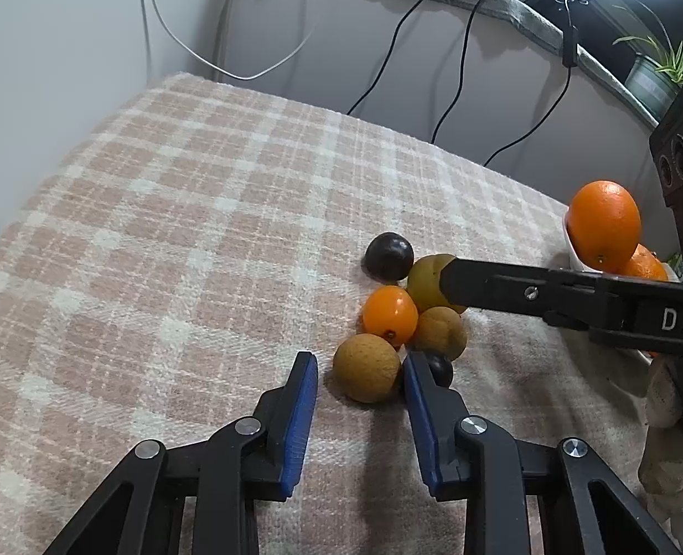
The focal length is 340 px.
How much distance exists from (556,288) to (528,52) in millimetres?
451

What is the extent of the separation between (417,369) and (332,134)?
20.7 cm

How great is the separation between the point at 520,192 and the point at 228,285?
0.304 meters

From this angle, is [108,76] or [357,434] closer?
[357,434]

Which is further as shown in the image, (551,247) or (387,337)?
(551,247)

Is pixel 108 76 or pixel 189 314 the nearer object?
pixel 189 314

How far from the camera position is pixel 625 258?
0.615 ft

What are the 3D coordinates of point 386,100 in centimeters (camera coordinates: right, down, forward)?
(6.2, -25.5, 44.0)

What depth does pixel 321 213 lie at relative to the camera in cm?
18.9

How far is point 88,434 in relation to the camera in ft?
0.271

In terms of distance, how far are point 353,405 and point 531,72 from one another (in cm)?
51.0

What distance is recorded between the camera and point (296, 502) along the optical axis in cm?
9.4

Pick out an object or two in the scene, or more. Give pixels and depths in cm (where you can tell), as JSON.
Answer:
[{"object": "potted plant", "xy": [661, 67]}, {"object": "small dark fruit", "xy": [440, 368]}, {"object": "olive-yellow fruit", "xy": [425, 283], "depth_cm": 15.7}, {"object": "dark plum", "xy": [388, 256], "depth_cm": 16.6}, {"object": "checked cloth", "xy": [157, 238], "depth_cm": 14.3}]

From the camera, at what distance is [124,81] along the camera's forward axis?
19.6 cm

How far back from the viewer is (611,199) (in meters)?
0.182

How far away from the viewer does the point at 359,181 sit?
222mm

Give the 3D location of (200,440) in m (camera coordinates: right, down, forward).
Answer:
(-0.048, 0.055, 0.098)

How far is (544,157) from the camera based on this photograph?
486mm
